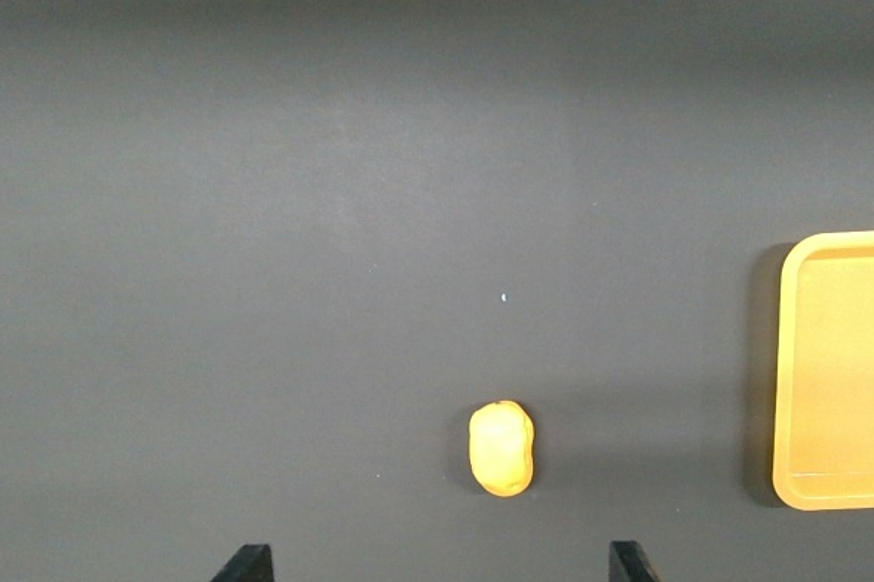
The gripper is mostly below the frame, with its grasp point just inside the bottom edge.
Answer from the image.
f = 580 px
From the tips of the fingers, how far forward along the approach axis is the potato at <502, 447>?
37.5cm forward.
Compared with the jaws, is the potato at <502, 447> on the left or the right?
Should be right.
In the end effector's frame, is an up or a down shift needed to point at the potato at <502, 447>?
Move down.
